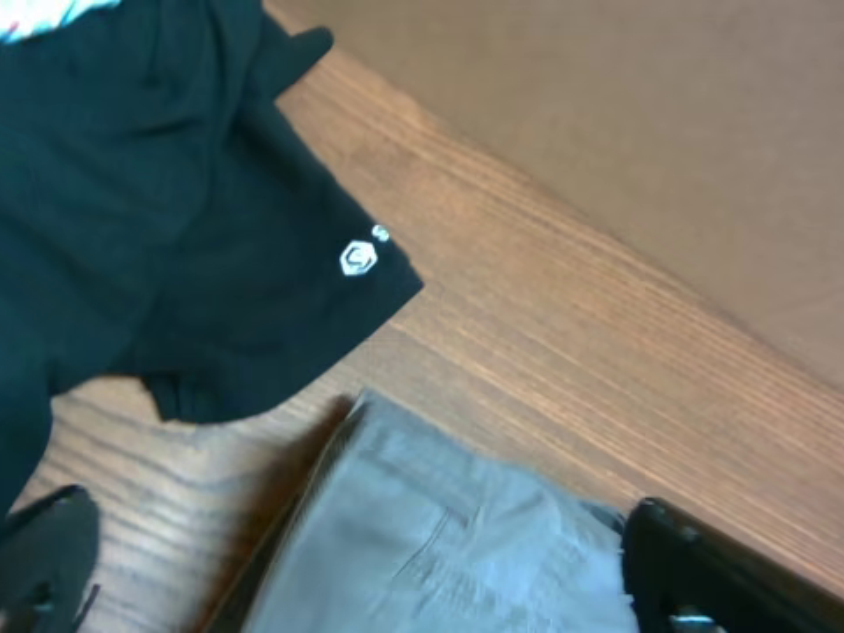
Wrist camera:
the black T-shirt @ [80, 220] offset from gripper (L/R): 112 mm to the left.
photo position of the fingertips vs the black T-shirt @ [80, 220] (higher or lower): Lower.
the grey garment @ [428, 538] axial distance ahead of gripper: 70 mm.
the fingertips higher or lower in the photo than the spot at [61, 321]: Lower.
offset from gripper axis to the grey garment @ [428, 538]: 22 mm to the right and 81 mm down.
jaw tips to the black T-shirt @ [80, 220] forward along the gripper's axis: 145 mm.
